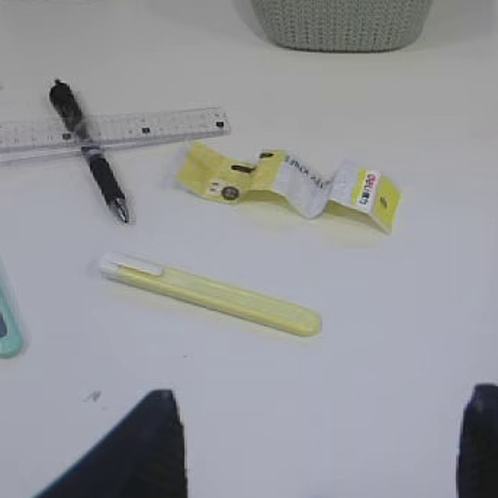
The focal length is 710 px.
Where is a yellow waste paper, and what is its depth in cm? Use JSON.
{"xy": [217, 177], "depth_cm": 45.7}
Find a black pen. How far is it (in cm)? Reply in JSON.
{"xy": [63, 98], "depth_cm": 49.0}
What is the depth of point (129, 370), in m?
0.371
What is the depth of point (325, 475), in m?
0.339
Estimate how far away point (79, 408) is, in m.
0.357
